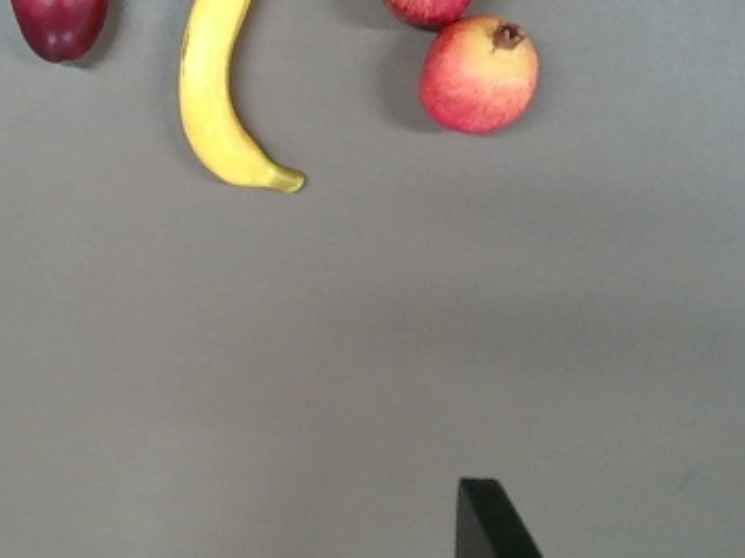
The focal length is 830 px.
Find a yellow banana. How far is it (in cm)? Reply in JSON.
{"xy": [223, 147], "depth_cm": 58.0}
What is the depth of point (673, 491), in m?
0.644
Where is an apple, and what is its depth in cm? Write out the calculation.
Pixel: (478, 83)
Opposite edges: (465, 133), (494, 15)
Apparent span = sqrt((494 - 465)^2 + (133 - 15)^2) = 122 px
Real span: about 7.8 cm
Depth = focal length * real span / apparent span = 830 * 7.8 / 122 = 53.1 cm
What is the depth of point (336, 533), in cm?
66.4
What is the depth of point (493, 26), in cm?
52.9
